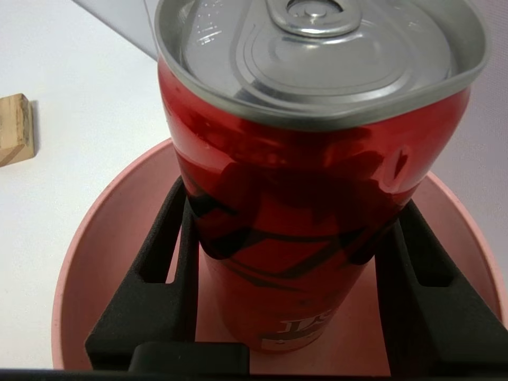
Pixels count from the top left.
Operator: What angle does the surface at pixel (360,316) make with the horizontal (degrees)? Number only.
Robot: 4
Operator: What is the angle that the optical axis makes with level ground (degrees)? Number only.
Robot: 53
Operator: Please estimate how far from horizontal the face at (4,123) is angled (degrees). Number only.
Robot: 5
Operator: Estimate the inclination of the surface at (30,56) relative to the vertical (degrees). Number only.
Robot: 90
